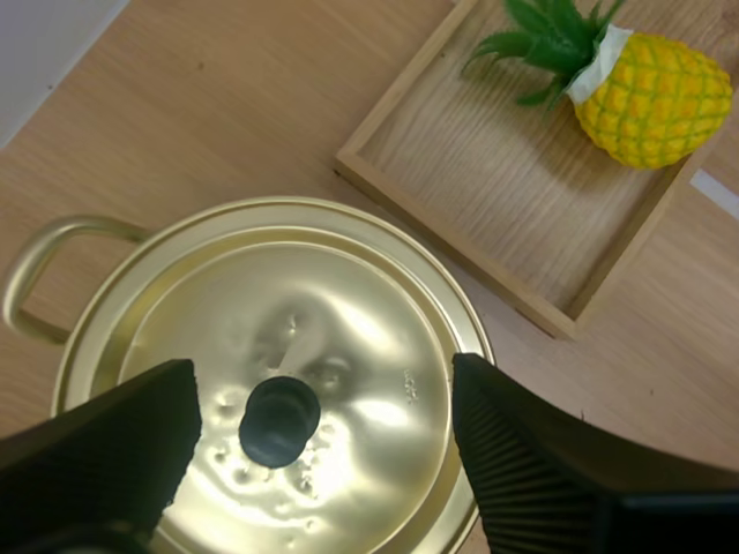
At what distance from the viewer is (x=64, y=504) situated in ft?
0.233

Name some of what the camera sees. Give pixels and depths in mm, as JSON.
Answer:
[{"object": "knob", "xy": [277, 420], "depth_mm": 145}, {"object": "tray", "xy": [452, 248], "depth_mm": 237}]

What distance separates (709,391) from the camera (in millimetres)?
264

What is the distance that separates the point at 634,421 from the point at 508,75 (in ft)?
0.698

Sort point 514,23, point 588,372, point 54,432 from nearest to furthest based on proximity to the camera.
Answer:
point 54,432, point 514,23, point 588,372

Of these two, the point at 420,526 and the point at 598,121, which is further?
the point at 598,121

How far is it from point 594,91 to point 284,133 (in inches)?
6.31

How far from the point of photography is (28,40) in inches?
8.29

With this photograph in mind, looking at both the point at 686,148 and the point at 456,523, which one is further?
the point at 686,148

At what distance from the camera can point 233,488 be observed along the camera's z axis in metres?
0.171

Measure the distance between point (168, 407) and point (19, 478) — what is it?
0.041 meters

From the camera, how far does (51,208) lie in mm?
233

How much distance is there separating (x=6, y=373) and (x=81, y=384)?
0.350 feet

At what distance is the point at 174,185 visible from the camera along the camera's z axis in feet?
0.790

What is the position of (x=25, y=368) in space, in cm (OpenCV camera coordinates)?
(-18.1, 4.8, 22.9)

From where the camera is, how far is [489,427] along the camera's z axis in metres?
0.092

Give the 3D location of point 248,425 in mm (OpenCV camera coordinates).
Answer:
(-42, 48, 144)

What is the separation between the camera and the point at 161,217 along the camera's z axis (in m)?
0.239
